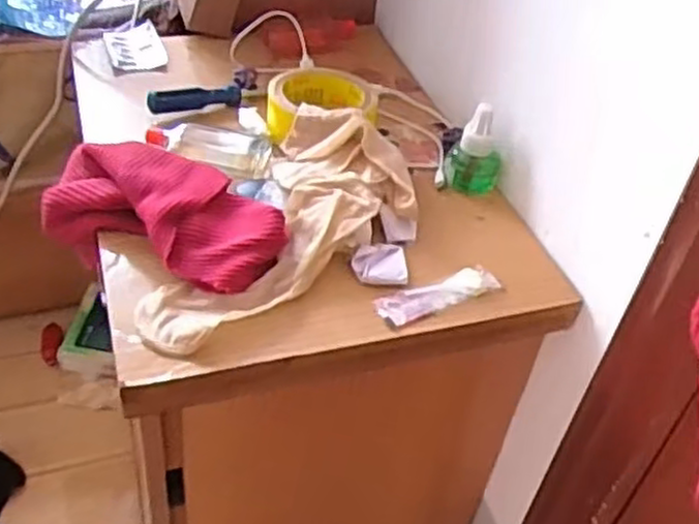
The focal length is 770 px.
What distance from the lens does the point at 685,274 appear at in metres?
0.47

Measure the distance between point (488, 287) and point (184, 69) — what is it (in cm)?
40.0

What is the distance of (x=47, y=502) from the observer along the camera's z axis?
93.9cm

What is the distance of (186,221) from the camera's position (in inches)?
22.28

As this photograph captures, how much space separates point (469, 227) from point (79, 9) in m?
0.48

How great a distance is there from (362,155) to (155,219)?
0.17m

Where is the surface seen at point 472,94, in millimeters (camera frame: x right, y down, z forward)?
(113, -154, 705)

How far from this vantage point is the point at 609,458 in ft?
1.85

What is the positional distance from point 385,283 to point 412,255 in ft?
0.13

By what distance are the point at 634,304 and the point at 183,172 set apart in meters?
0.34

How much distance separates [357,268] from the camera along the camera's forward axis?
1.866 ft

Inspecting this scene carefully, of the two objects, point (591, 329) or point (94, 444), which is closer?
point (591, 329)

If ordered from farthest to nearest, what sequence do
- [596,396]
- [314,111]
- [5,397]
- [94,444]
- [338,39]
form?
[5,397], [94,444], [338,39], [314,111], [596,396]

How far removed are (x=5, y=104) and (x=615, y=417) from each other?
707 mm

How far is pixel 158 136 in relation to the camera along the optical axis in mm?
661

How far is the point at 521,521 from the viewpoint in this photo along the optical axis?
72.4cm

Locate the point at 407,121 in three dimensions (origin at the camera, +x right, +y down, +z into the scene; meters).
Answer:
(0.056, -0.137, 0.743)

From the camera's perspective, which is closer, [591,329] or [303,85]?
[591,329]

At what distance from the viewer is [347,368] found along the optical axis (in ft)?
1.77

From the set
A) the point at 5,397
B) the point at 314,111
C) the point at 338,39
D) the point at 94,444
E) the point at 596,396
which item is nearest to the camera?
the point at 596,396

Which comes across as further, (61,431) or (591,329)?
(61,431)

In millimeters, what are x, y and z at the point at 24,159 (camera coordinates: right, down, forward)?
(-361, -114, 849)

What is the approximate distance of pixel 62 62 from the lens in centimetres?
77.6
